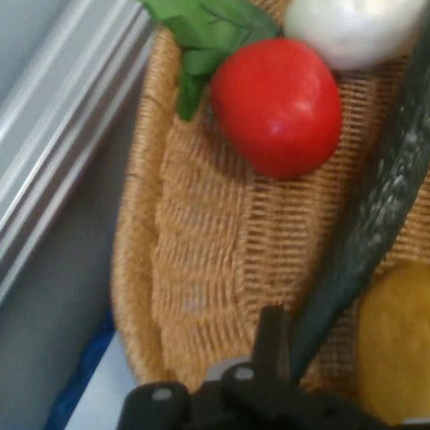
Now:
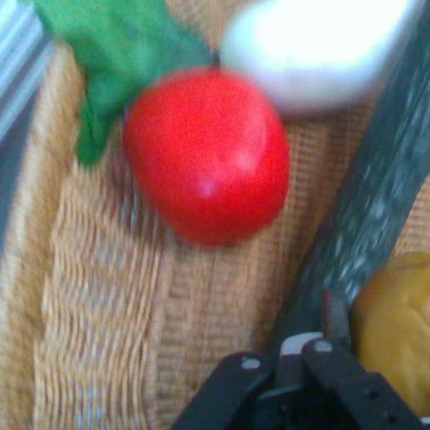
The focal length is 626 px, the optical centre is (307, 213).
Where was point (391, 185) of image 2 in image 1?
[422, 118]
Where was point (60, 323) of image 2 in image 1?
[169, 233]
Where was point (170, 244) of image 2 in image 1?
[250, 178]
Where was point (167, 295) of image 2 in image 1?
[249, 216]
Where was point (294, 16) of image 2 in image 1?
out of view
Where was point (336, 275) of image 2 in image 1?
[379, 191]
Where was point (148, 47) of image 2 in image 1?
[227, 24]
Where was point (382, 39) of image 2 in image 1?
[414, 2]
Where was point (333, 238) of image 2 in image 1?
[376, 163]
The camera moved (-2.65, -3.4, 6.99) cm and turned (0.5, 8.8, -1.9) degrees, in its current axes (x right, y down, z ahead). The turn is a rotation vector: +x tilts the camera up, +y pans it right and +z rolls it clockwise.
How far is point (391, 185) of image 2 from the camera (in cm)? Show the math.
In image 1: (422, 118)
Lens distortion: small
Corrected for the turn = (422, 118) rotated by (-0.5, -8.8, 1.9) degrees = (327, 127)
Parallax in x = 327 − 391 = -64 px
Pixels from centre = 327 − 307 = 20 px
Depth = (focal length × move right − pixels from centre × move ahead) / parallax = (626 × (-2.65) − 20 × 6.99) / (-64) = (-1658.9 − 139.8) / (-64) = -1798.7 / (-64) = 28.1 cm
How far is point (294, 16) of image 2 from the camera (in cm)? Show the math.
In image 1: out of view, so can't triangulate
Estimated depth ≈ 29.7 cm
